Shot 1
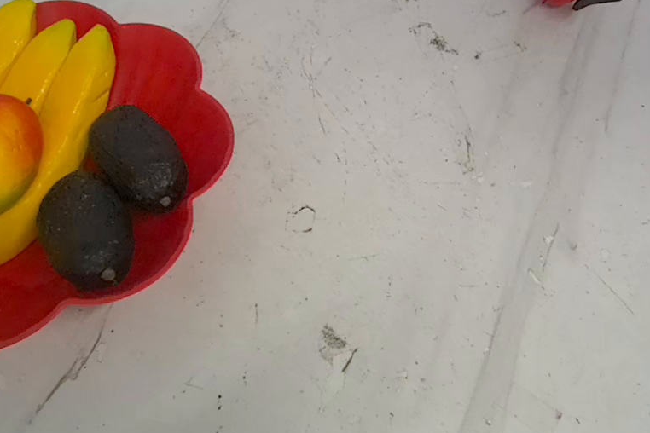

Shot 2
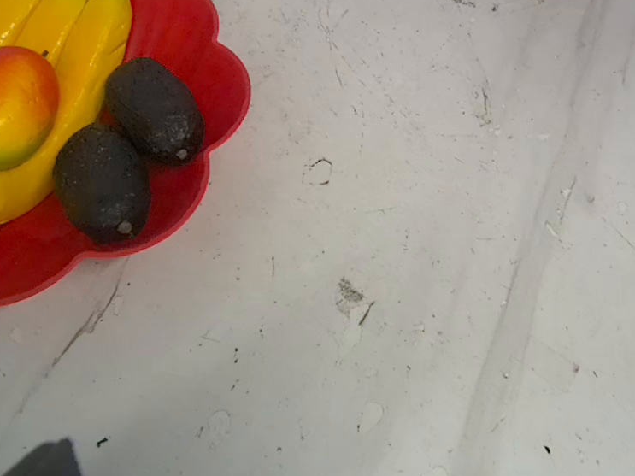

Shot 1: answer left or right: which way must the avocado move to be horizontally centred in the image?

right

